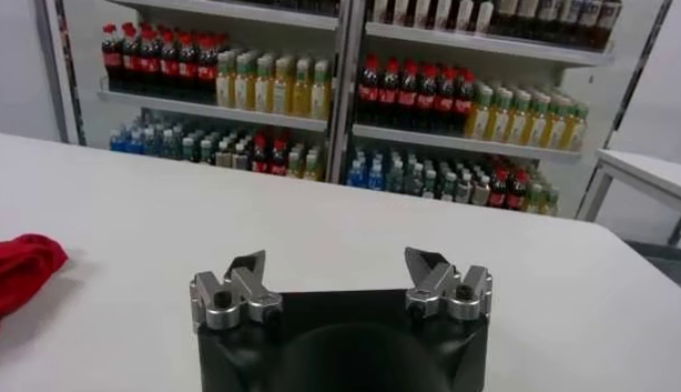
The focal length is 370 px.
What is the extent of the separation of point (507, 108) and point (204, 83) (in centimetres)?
114.6

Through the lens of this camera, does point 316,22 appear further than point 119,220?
Yes

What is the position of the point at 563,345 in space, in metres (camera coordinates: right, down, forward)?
(0.215, 0.144, 0.346)

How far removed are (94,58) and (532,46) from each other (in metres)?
1.924

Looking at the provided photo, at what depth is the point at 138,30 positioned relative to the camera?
1.448 m

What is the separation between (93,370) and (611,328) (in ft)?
1.575

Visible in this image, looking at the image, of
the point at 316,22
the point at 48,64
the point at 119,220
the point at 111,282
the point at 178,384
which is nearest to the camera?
the point at 178,384

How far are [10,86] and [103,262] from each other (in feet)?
7.974

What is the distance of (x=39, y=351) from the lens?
276 millimetres

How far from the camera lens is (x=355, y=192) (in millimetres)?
613

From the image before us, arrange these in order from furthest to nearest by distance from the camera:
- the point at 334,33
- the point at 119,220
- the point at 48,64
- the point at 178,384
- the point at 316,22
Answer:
the point at 48,64 → the point at 334,33 → the point at 316,22 → the point at 119,220 → the point at 178,384

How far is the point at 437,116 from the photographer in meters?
1.405

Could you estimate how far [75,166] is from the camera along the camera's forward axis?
578mm

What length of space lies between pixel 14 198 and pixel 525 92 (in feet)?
4.858

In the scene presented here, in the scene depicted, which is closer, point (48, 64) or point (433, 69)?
point (433, 69)

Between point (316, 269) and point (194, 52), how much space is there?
1249 millimetres

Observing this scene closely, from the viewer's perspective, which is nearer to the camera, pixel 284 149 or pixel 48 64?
pixel 284 149

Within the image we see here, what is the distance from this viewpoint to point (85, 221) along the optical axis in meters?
0.442

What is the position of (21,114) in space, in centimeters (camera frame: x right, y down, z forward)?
(-184.5, -46.7, 213.9)

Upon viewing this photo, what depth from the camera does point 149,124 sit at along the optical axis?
5.255 ft

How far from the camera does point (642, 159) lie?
118.4cm

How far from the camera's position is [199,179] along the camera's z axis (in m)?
0.589

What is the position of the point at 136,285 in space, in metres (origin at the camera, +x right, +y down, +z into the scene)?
(-0.196, 0.086, 0.352)
